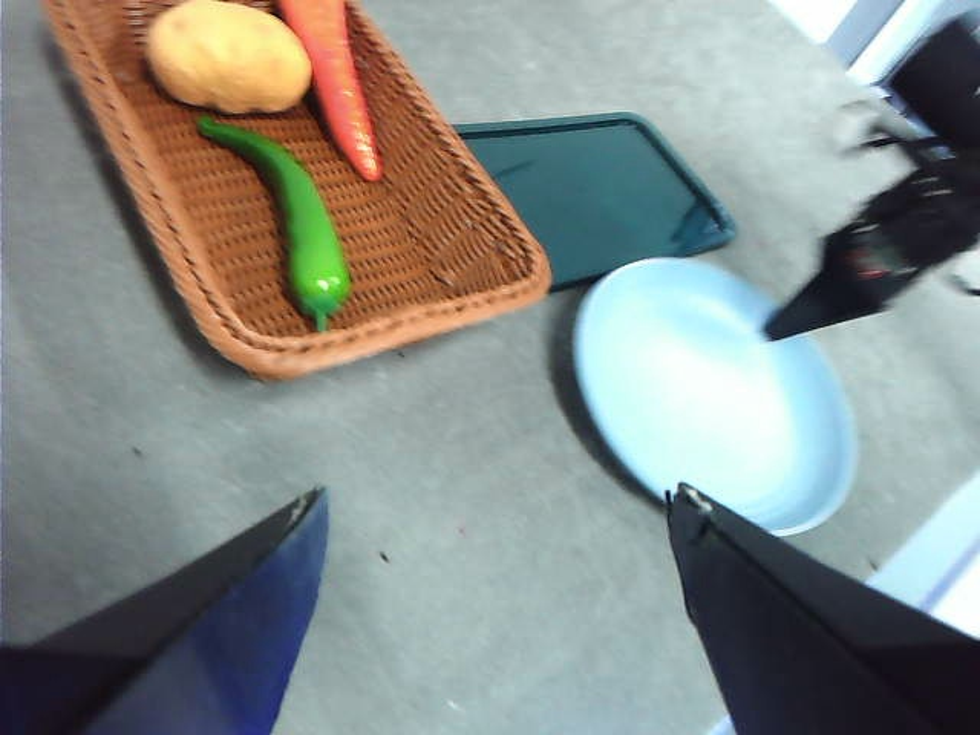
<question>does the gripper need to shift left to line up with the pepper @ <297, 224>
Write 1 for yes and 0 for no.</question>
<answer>1</answer>
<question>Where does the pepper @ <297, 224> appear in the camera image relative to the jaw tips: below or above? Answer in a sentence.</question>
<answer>In the camera image, the pepper @ <297, 224> is above the jaw tips.</answer>
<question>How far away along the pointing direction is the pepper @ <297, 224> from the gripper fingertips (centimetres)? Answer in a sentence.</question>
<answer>In the gripper's forward direction, the gap from the tips to the pepper @ <297, 224> measures 26.7 cm.</answer>
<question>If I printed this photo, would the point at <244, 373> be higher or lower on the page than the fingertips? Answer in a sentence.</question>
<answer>The point at <244, 373> is higher in the photo.</answer>
